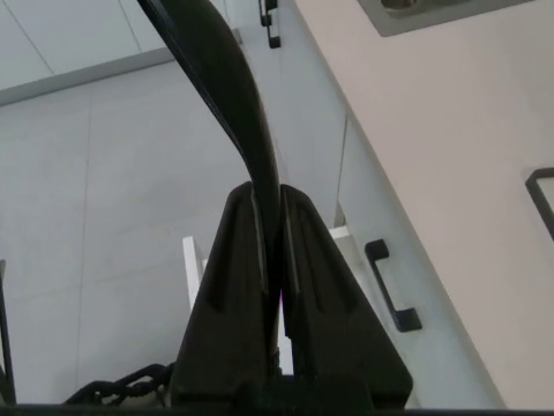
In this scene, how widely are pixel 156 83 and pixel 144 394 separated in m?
1.216

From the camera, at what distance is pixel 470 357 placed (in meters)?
0.240

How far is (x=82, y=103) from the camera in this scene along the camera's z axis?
155.7cm

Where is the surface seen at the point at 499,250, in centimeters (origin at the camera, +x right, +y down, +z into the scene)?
(14.7, 2.8, 26.5)

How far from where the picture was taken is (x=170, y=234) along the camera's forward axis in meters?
1.166

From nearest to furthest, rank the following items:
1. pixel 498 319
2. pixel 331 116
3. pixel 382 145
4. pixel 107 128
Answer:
pixel 498 319 < pixel 382 145 < pixel 331 116 < pixel 107 128

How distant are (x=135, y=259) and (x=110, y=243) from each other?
0.397 ft

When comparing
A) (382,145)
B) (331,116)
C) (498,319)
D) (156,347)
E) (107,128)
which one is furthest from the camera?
(107,128)

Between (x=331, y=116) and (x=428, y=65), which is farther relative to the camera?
(x=331, y=116)

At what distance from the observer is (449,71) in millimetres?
358

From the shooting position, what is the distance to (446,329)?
31.1 centimetres

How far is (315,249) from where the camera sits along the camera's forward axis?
94 millimetres

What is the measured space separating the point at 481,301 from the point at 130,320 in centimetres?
100.3

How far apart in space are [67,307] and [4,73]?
1013 mm

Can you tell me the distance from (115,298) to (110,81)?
1.016 m

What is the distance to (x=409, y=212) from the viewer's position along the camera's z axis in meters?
0.283

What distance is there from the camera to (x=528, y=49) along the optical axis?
1.206ft

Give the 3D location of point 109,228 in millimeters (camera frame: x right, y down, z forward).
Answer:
(-566, 68, 1216)

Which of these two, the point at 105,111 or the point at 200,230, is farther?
the point at 105,111

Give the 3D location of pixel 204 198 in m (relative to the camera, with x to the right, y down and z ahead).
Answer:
(-0.237, -0.032, 1.213)

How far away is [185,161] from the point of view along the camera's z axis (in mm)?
1304

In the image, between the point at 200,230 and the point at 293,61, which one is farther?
the point at 200,230

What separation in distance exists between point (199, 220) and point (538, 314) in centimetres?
102.1
